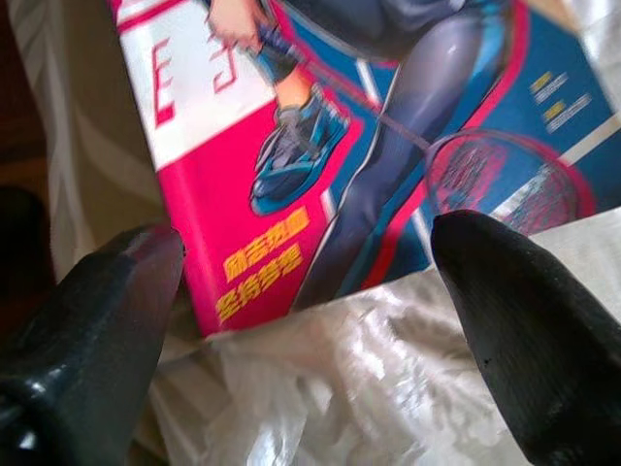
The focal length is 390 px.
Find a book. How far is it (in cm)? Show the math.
Pixel: (315, 128)
Edges: (156, 170), (582, 50)
Apparent size = sqrt((582 - 156)**2 + (170 - 50)**2) = 443 px
Actual size ~ 13.2 cm
Depth = focal length * actual size / apparent size = 390 * 13.2 / 443 = 11.6 cm
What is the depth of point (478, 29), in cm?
11.5
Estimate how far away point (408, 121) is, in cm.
11.4
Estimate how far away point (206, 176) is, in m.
0.112
